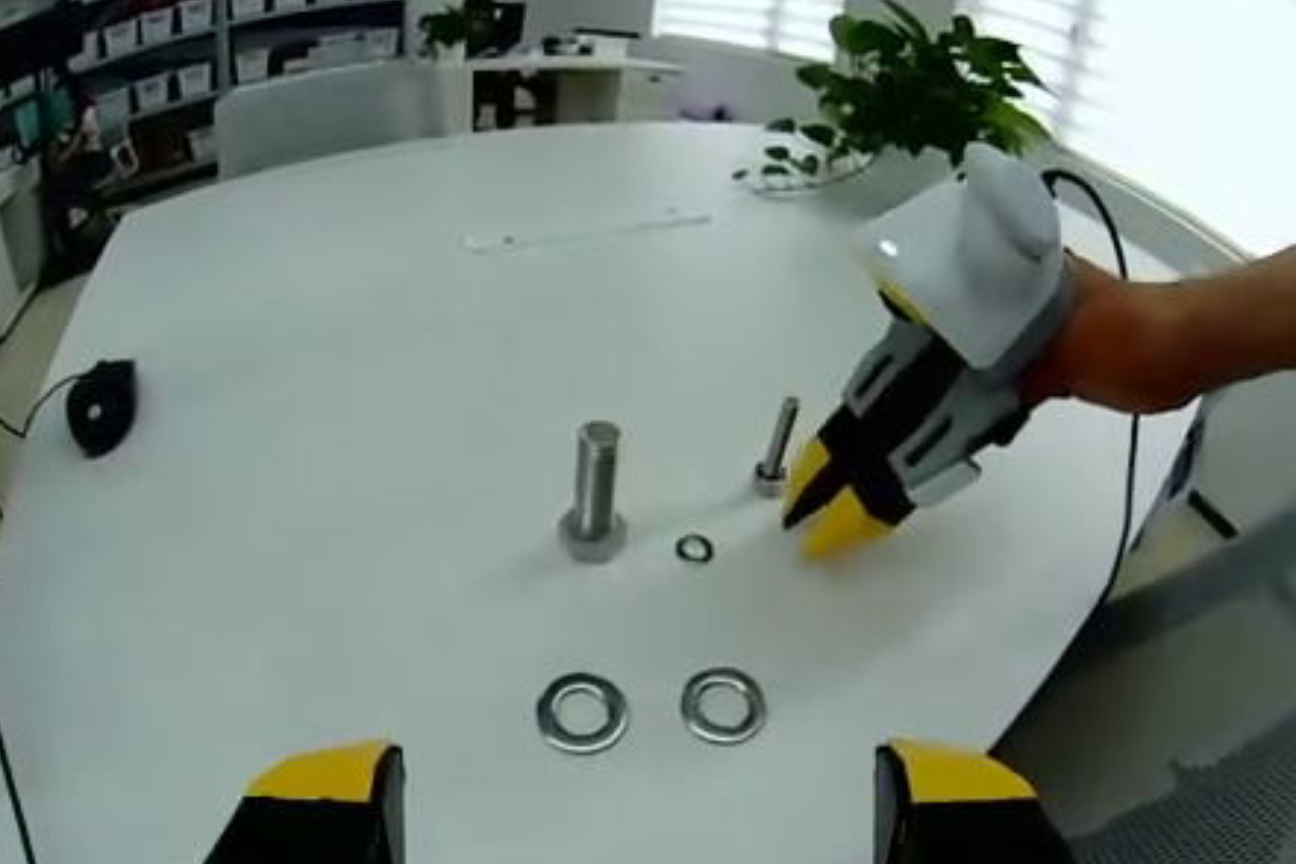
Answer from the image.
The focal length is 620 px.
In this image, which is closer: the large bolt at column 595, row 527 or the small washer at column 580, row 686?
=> small washer
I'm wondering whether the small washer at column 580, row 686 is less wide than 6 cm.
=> Yes
